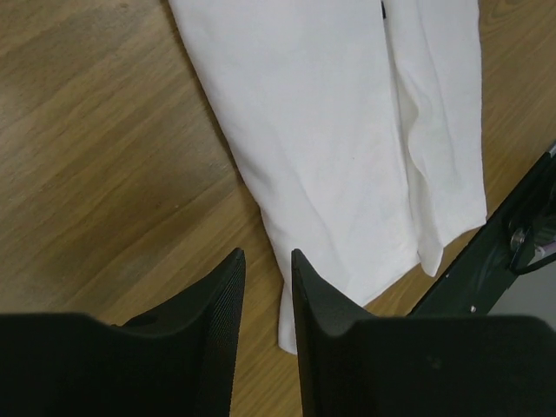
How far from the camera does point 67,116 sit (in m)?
0.141

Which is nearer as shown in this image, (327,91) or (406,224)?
(327,91)

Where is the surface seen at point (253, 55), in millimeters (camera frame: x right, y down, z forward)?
(-13, -77, 165)

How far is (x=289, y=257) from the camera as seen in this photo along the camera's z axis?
0.204 metres

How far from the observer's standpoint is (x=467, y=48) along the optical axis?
0.262 metres

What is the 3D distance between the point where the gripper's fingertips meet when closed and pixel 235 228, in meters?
0.054

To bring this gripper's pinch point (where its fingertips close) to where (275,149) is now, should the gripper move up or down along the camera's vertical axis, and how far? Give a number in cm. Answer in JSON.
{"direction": "up", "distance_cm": 5.2}

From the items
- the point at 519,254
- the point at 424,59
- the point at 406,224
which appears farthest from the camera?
the point at 519,254

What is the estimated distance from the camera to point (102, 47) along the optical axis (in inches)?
5.52

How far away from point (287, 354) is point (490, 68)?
29.1 cm

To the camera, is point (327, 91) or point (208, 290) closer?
point (208, 290)

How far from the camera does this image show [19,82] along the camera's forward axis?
129mm

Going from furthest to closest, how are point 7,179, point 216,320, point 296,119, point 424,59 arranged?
point 424,59
point 296,119
point 7,179
point 216,320

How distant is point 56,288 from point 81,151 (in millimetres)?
65

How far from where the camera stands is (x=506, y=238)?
15.37 inches

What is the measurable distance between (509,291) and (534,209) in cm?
11.6

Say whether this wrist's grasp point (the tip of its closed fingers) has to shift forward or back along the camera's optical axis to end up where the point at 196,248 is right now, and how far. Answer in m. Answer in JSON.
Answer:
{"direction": "forward", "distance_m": 0.040}

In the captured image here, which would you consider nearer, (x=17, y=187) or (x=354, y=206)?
(x=17, y=187)

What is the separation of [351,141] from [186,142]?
0.104m

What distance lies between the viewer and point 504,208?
37.2cm

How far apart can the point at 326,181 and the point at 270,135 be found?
0.053 meters

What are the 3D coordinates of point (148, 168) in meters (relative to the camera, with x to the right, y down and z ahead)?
(-0.063, -0.022, 0.164)

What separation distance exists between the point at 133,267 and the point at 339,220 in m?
0.132

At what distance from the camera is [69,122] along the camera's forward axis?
141 millimetres

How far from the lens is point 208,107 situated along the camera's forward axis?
0.171 meters

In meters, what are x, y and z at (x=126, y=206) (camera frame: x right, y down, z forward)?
(-0.074, -0.003, 0.163)

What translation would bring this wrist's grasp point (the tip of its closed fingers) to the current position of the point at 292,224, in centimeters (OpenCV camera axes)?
(1.3, -1.2, 4.8)
